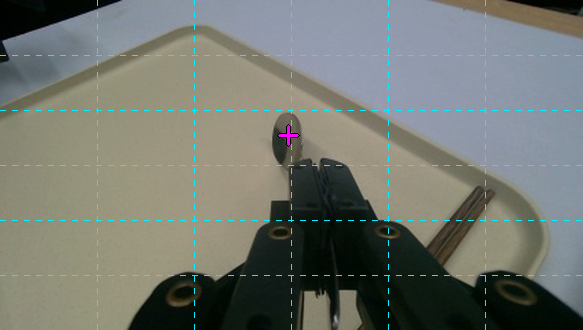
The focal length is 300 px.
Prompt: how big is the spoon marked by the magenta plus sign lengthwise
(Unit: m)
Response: 0.037

